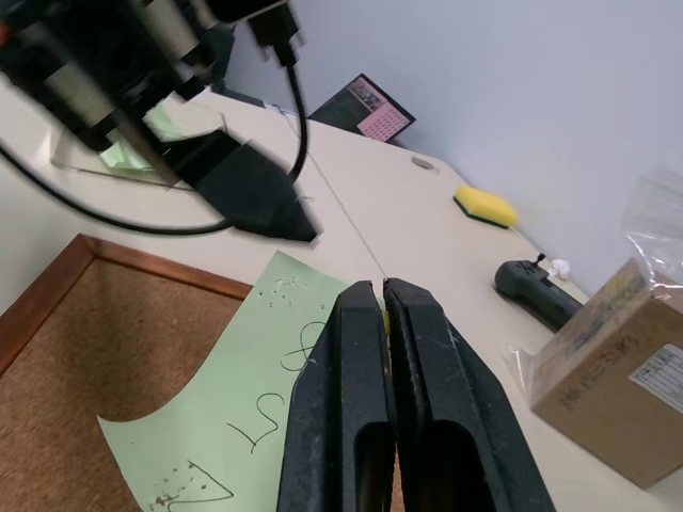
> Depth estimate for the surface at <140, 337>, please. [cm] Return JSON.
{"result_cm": 23.4}
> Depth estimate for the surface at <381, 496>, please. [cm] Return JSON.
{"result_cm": 6.1}
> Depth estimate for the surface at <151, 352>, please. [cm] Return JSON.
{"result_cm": 22.8}
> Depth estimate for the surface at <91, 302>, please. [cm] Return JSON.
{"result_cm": 23.9}
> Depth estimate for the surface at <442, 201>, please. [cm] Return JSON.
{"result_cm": 70.8}
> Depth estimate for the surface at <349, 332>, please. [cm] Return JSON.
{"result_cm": 7.1}
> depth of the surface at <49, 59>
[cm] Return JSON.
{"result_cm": 11.9}
